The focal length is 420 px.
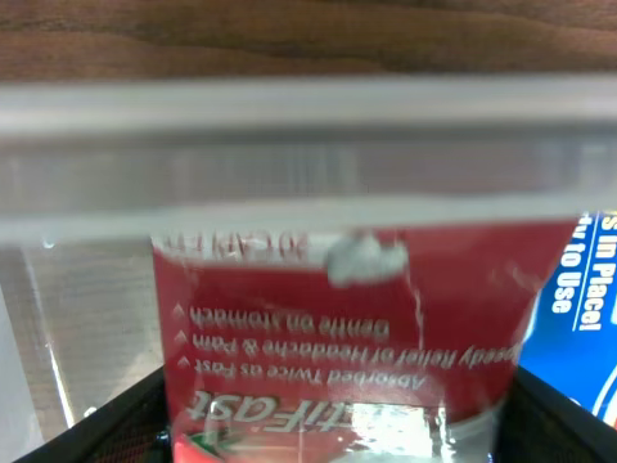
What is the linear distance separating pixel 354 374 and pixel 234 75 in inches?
3.04

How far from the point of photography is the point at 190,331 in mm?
68

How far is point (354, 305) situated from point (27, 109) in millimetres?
97

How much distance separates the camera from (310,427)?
72 mm

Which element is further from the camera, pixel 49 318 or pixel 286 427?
pixel 49 318

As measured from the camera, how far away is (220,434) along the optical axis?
0.07 m

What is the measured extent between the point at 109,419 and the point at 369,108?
3.44 inches

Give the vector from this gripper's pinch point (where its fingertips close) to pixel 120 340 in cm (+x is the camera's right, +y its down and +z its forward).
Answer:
(-6.1, -0.1, 3.4)

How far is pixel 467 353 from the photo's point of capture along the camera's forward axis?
0.07 meters

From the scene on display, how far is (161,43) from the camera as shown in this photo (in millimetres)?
104

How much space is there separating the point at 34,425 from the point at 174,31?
0.424 ft

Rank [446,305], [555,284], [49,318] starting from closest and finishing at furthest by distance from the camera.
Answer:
1. [446,305]
2. [555,284]
3. [49,318]

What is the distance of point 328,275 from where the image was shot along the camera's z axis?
0.214ft

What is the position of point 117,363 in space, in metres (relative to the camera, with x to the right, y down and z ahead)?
(-0.059, 0.041, 0.132)

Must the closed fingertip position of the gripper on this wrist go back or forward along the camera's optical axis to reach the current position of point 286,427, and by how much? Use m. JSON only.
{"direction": "back", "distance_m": 0.023}

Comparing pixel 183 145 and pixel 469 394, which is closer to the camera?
pixel 469 394

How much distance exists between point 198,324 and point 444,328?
40mm

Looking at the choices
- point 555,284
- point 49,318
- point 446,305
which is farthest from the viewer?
point 49,318

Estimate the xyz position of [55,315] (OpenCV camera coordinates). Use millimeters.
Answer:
(-74, 25, 127)

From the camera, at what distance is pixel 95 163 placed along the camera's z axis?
4.36 inches

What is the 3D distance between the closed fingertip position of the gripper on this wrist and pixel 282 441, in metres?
0.02

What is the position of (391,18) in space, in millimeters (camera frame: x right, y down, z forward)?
(21, -53, 103)

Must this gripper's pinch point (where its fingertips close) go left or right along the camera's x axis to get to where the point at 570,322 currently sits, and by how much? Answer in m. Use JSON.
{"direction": "right", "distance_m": 0.060}

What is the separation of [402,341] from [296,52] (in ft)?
0.25

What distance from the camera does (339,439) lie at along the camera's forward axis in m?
0.07

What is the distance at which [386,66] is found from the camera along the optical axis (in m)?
0.11

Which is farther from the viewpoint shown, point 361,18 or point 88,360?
point 88,360
